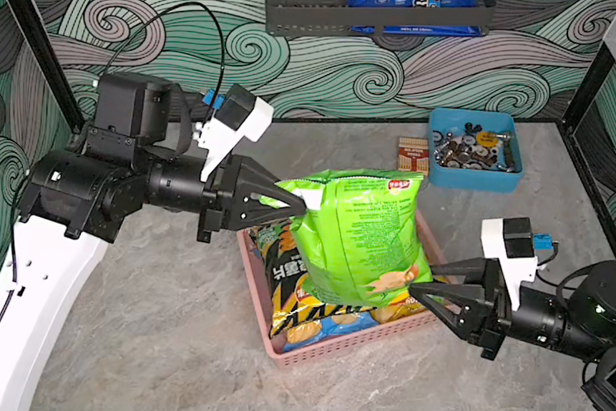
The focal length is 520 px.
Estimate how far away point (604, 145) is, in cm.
114.6
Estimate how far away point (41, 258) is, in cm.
41.4
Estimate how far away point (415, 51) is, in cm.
114.2
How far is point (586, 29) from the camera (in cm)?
109.4
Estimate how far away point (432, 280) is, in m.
0.578
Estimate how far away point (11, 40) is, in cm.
101.5
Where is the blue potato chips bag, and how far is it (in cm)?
(335, 328), 86.6 cm
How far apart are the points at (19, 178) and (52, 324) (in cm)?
72.8
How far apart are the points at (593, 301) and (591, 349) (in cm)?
7.9
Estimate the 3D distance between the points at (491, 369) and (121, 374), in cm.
61.6
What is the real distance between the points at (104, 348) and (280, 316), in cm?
32.7
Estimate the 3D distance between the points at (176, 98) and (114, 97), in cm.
78.9
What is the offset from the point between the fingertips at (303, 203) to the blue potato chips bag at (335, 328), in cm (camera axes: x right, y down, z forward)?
5.4, 23.3, 32.7
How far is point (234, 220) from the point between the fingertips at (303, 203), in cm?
7.3
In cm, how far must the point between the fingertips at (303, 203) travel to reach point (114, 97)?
21.1
